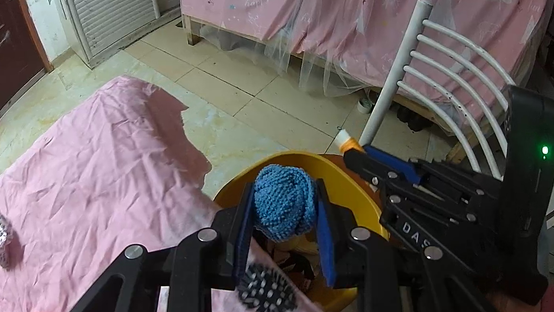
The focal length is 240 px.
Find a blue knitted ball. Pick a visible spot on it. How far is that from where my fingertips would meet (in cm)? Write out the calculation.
Where the fingertips would meet: pixel (282, 192), depth: about 13.1 cm
Blue knitted ball: pixel (285, 201), depth: about 10.0 cm
Forward = object depth - fingertip depth = 10.0 - 13.1 = -3.1 cm
Right of the fingertips: about 0.1 cm
Down from the fingertips: about -0.4 cm
Total distance = sqrt(forward^2 + right^2 + down^2) = sqrt((-3.1)^2 + 0.1^2 + (-0.4)^2) = 3.1 cm
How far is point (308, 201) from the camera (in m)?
0.10
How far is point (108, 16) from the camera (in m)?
1.40
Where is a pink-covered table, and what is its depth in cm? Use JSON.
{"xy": [95, 168], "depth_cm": 18.9}
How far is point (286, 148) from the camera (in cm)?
116.7
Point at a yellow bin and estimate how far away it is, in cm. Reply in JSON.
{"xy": [346, 180], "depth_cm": 34.5}
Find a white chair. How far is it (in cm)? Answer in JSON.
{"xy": [401, 63], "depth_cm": 43.7}
